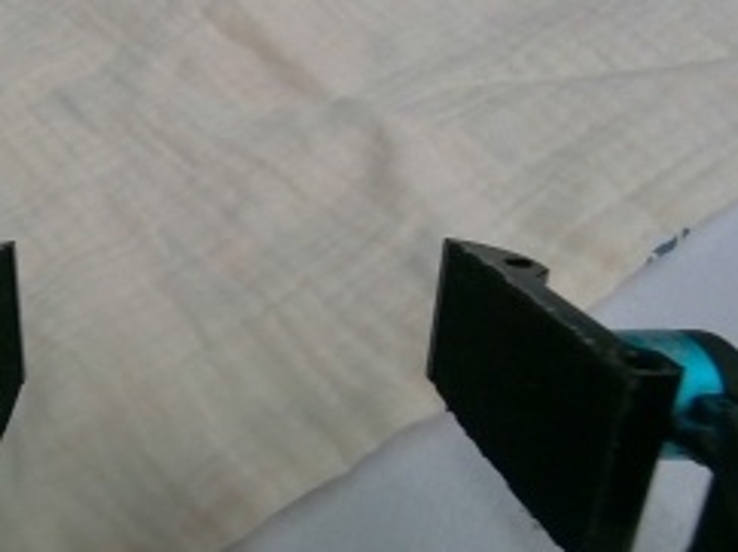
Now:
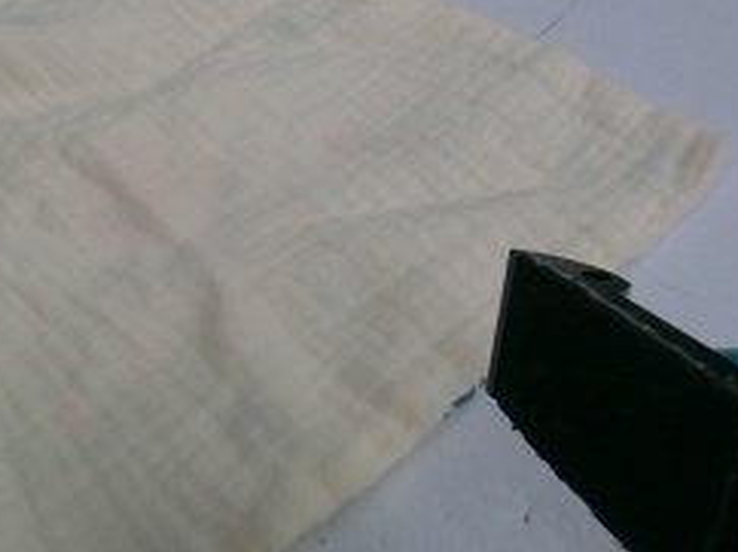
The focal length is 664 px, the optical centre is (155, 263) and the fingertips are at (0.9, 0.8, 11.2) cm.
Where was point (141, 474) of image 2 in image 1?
[317, 303]
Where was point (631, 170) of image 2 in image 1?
out of view
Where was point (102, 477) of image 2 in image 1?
[272, 305]
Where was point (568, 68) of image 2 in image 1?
out of view
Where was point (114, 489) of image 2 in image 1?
[287, 316]
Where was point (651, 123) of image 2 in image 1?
out of view
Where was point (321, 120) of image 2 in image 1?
out of view
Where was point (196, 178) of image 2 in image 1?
[348, 44]
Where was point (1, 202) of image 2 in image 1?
[141, 59]
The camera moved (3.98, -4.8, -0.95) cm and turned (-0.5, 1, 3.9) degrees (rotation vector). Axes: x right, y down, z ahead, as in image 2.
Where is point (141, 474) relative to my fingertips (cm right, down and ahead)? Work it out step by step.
In image 1: (317, 303)
Lens distortion: small
Without the rotation = (317, 303) rotated by (0.5, -1, -3.9) degrees = (307, 286)
Parallax in y = 286 - 474 = -188 px
Pixels from centre = 286 - 263 = 23 px
Depth = (focal length · move down - pixels from centre · move ahead) / parallax = (664 · (-4.8) - 23 · (-0.95)) / (-188) = (-3187.2 - (-21.85)) / (-188) = -3165.35 / (-188) = 16.8 cm
Right of the camera = (x - centre x) · depth / focal length = (141 - 155) · 16.8 / 664 = -0.4 cm
Down from the camera = (y - centre y) · depth / focal length = (474 - 263) · 16.8 / 664 = 5.3 cm
Offset = (right, down, depth) - fingertips = (-0.4, 5.3, 16.8) - (0.9, 0.8, 11.2) = (-1.3, 4.5, 5.6) cm
If I closed now, would that point be between the fingertips? no
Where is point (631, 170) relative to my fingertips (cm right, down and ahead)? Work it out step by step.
In image 1: out of view, so can't triangulate
Estimated depth ≈ 19.9 cm
Right of the camera = (x - centre x) · depth / focal length = (631 - 155) · 19.9 / 664 = 14.3 cm
Down from the camera = (y - centre y) · depth / focal length = (170 - 263) · 19.9 / 664 = -2.8 cm
Offset = (right, down, depth) - fingertips = (14.3, -2.8, 19.9) - (0.9, 0.8, 11.2) = (13.4, -3.6, 8.7) cm
If I closed now, would that point be between the fingertips? no
